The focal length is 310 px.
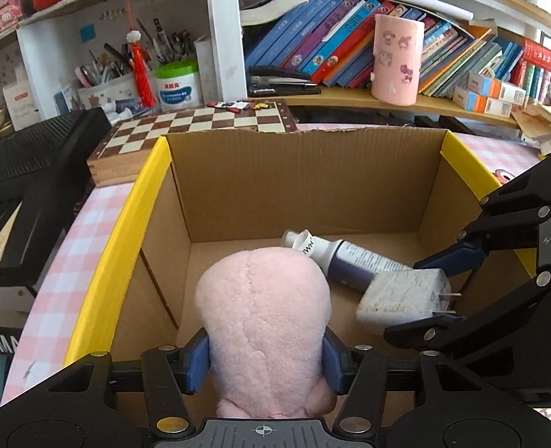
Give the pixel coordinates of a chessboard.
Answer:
[197, 126]

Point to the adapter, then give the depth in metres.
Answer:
(406,300), 0.165 metres

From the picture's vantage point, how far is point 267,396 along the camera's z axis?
0.11 meters

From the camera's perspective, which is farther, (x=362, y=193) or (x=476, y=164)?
(x=362, y=193)

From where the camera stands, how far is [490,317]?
0.321 ft

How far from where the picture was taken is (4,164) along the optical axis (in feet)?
1.29

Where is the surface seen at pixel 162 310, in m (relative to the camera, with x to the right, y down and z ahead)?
(-0.076, 0.057, 0.194)

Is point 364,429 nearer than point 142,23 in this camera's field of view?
Yes

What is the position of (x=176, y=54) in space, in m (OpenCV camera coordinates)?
(-0.206, -0.368, 0.572)

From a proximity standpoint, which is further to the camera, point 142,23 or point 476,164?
point 142,23

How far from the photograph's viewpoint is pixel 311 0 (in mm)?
447

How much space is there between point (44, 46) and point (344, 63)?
62.7 centimetres

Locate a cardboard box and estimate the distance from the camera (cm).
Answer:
(306,187), 25.7 cm

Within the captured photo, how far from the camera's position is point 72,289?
0.834 feet

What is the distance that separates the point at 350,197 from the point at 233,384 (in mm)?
194

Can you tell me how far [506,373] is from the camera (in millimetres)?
76

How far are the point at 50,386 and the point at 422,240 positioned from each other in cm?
31.0

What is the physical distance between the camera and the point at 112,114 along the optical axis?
0.55 metres

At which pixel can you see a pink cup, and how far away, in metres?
[396,60], 0.446 metres

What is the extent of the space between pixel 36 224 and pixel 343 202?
0.36 metres

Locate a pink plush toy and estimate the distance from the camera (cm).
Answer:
[264,325], 11.9 cm

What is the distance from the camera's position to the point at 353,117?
0.55 m
